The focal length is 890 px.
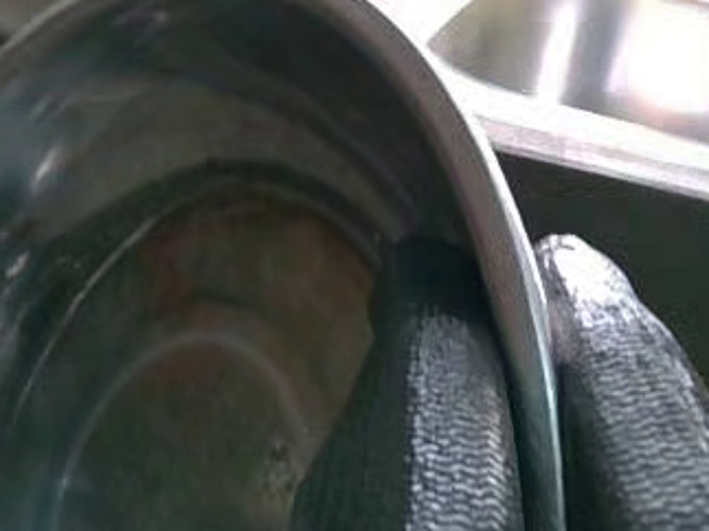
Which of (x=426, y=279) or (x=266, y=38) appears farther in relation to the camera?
(x=266, y=38)

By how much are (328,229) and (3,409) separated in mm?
85

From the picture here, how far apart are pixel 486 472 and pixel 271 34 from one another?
3.30 inches

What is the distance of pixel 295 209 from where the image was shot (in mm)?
150

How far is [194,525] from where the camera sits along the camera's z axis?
15.8cm

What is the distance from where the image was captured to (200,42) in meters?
0.143

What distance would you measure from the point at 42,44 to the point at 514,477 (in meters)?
0.118

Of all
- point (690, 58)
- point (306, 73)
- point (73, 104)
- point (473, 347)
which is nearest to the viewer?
point (473, 347)

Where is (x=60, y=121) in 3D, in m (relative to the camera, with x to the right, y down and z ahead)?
(-0.053, -0.026, 0.164)

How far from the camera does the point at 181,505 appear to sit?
0.162 metres

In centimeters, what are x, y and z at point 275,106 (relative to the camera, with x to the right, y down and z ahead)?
(-1.3, -2.6, 14.3)

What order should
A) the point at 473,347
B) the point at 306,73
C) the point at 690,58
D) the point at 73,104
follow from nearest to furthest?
the point at 473,347 → the point at 306,73 → the point at 73,104 → the point at 690,58

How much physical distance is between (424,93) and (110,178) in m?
0.096

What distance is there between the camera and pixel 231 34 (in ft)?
0.448

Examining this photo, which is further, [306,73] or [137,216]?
[137,216]

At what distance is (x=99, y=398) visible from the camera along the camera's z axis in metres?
0.178

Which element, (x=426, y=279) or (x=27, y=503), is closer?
(x=426, y=279)

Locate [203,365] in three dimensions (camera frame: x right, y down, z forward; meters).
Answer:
(-0.027, 0.017, 0.164)

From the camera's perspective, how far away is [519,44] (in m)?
0.753

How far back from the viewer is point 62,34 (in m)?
0.148

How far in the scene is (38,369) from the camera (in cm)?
18.5

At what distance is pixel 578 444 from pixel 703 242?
0.981 ft
